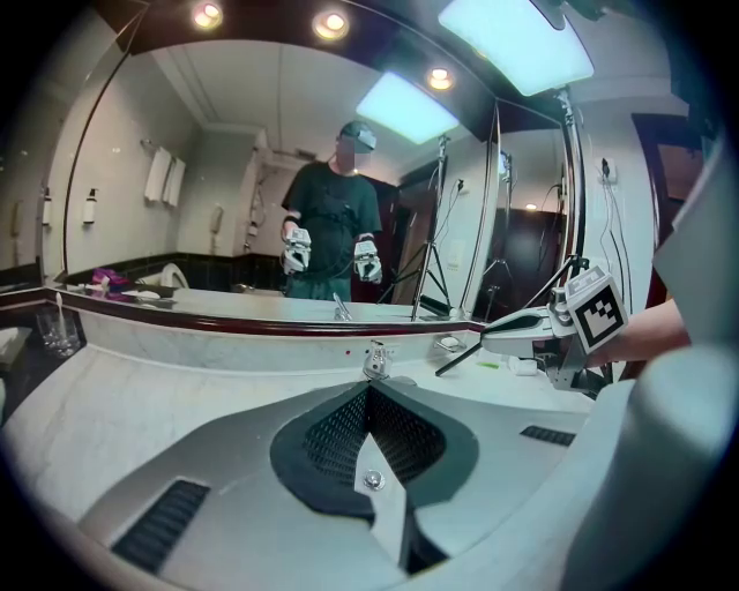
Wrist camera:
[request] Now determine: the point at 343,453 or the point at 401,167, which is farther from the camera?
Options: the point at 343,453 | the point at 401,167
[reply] the point at 401,167
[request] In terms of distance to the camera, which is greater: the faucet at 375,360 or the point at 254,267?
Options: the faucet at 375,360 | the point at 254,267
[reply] the point at 254,267
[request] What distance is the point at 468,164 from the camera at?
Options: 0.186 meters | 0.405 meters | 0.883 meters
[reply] 0.883 meters
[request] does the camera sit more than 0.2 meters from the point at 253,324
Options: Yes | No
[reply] Yes
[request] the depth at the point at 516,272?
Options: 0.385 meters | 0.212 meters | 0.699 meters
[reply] 0.699 meters
